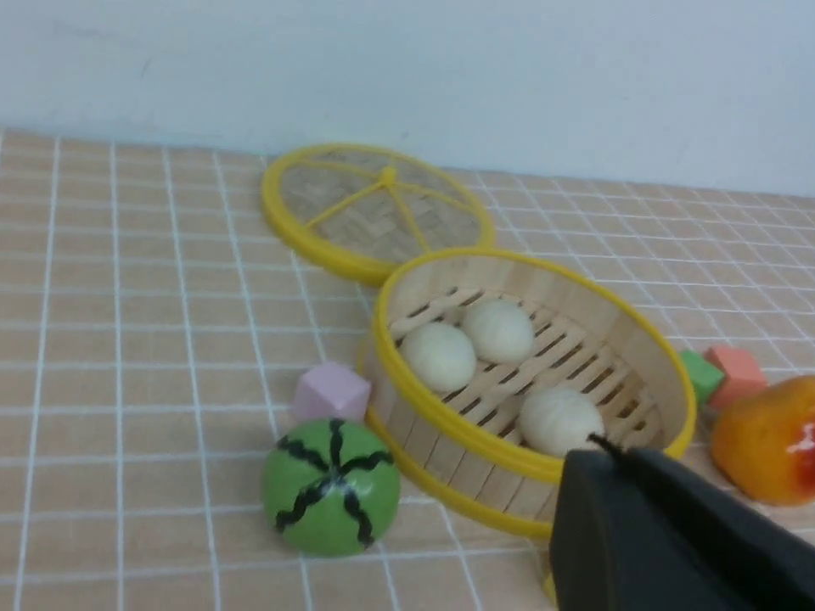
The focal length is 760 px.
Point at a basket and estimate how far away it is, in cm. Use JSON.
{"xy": [605, 355], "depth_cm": 58.1}
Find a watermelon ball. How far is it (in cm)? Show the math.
Location: (330, 480)
Endpoints: (262, 487), (400, 487)
Apparent span = 400 - 262 = 138 px
Actual span: about 7.2 cm
Depth = focal length * actual span / apparent span = 760 * 7.2 / 138 = 39.7 cm
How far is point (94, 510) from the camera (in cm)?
41.9
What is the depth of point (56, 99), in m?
0.699
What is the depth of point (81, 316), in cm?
53.6
